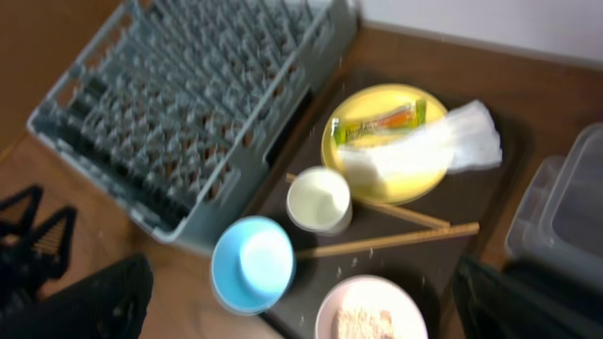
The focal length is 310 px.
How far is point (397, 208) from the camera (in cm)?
41.5
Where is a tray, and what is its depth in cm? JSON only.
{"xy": [465, 201], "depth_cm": 39.2}
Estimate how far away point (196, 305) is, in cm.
45.6
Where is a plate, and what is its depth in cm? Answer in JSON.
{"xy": [382, 98], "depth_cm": 46.6}
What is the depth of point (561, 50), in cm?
40.7
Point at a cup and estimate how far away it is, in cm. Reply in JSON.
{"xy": [318, 196], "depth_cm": 40.2}
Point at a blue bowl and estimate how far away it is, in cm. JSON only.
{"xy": [254, 257], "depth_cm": 45.0}
